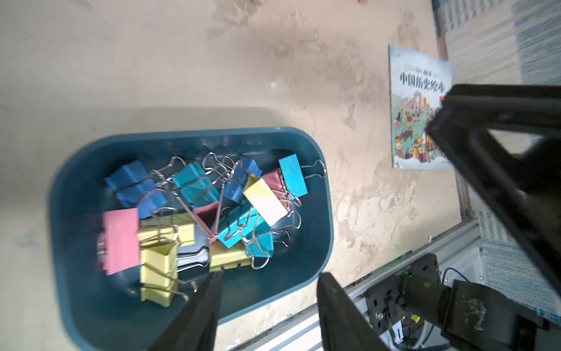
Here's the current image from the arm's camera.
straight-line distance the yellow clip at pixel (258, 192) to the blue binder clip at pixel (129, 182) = 12.1 centimetres
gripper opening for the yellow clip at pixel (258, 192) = 2.5 centimetres
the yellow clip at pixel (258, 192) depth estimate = 20.8 centimetres
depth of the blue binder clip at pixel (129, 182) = 18.2 centimetres
